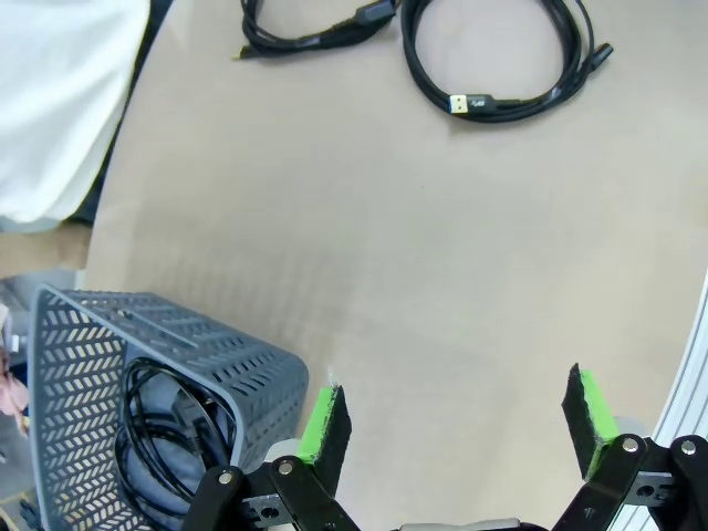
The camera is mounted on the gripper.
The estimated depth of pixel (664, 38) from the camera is 24.1 centimetres.
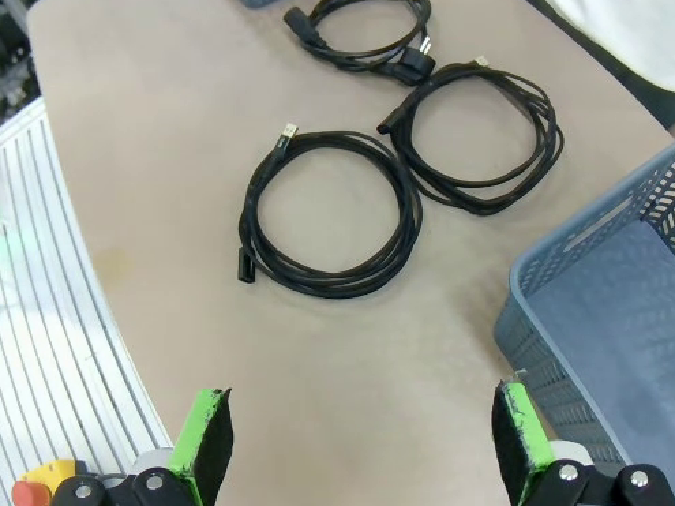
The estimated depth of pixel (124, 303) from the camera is 45.4 centimetres.
